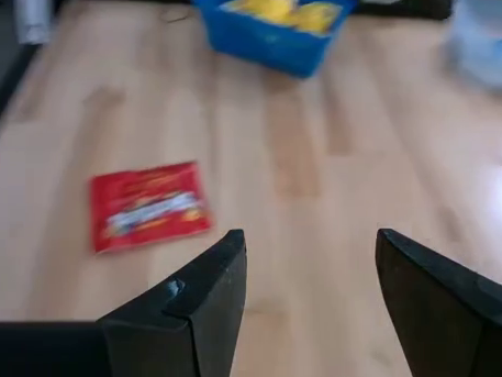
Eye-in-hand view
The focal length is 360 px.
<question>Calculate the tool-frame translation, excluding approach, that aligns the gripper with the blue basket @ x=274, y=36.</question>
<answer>Move the gripper 2.5 cm to the left and 7.2 cm up.</answer>
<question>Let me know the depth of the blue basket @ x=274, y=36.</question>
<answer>Close to 37.4 cm.</answer>
